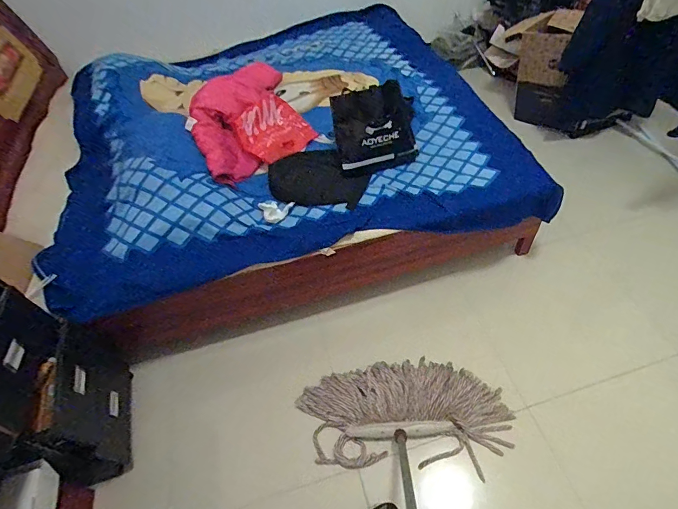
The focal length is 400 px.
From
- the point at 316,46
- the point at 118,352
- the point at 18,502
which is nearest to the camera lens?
the point at 18,502

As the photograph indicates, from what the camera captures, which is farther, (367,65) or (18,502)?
(367,65)

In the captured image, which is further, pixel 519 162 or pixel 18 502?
pixel 519 162

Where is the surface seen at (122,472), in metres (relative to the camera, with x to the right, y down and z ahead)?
(-0.747, 0.755, 1.414)

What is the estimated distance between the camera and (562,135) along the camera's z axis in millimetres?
2441

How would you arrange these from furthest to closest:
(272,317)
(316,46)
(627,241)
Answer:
1. (316,46)
2. (627,241)
3. (272,317)

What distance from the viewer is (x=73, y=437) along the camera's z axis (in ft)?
4.169

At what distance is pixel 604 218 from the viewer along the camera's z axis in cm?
195.7

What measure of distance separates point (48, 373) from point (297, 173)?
1036mm

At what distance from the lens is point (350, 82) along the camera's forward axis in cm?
210.2

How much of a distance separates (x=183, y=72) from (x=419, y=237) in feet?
6.219

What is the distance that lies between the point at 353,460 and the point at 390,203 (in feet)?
3.062

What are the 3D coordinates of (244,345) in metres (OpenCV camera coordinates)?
(-0.407, 0.398, 1.751)

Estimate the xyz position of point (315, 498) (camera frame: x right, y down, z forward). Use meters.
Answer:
(-0.077, 0.811, 1.320)

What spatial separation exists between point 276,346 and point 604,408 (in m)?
1.348

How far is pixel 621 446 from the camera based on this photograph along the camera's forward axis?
4.567ft

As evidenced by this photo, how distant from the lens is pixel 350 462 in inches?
53.03

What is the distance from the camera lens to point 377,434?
1361 mm

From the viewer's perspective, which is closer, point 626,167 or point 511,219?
point 511,219

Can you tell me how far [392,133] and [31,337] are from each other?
4.392 feet

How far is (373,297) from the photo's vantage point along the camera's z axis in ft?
5.630

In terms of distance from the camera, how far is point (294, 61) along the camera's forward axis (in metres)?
2.464

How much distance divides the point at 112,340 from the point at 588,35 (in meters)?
2.661
